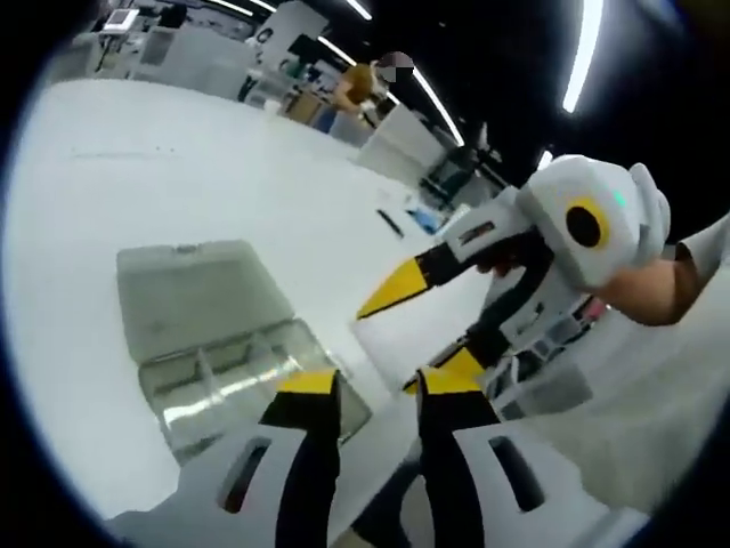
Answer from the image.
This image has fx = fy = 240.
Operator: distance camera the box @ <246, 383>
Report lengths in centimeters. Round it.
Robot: Close to 18 cm.
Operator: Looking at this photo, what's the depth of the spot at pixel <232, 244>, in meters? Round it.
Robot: The depth is 0.24 m.
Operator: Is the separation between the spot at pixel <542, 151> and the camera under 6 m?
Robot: Yes.
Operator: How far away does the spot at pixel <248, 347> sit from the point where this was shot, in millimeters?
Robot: Somewhere near 181 mm.
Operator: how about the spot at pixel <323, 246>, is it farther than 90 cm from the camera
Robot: No.
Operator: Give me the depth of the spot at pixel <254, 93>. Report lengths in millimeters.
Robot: Estimated at 2026 mm.
